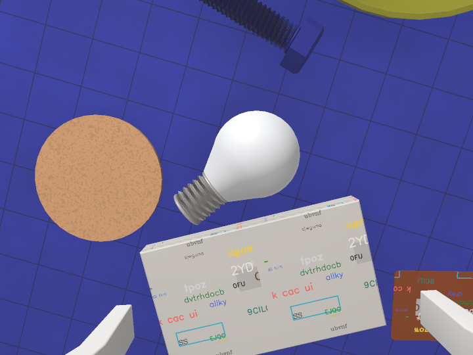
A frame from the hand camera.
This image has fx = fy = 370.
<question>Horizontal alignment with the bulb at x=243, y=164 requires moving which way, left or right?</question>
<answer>left</answer>
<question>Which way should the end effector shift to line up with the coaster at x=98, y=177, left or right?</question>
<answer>left</answer>
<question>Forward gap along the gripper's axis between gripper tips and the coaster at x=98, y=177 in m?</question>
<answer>0.129</answer>
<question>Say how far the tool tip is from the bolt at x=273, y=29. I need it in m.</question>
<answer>0.174</answer>
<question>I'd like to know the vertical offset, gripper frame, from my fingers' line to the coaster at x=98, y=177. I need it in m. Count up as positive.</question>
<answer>0.039</answer>
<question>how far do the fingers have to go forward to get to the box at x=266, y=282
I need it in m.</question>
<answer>0.113</answer>
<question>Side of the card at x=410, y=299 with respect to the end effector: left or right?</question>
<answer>right</answer>
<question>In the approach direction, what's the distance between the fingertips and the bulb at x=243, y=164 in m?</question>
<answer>0.079</answer>
